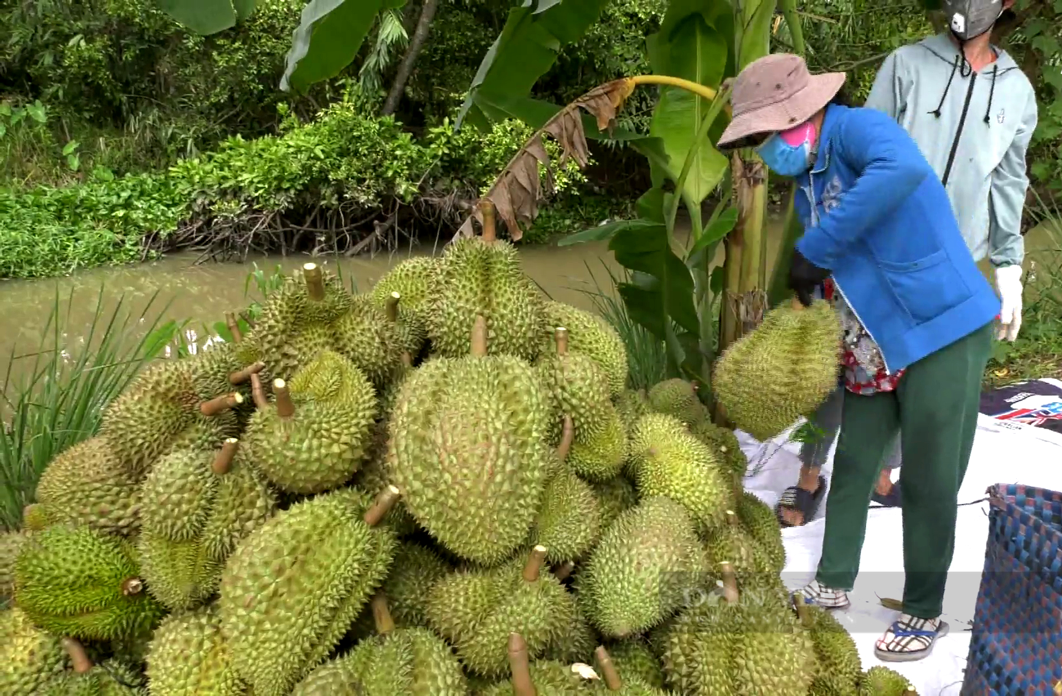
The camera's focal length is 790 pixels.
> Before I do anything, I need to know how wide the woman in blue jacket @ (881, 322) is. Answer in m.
0.45m.
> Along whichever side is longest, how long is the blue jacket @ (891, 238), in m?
0.61m.
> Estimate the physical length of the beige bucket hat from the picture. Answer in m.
0.32m.
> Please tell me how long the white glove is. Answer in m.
0.20m.
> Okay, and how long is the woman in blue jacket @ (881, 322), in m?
1.39m.
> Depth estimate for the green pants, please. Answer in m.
1.95m.
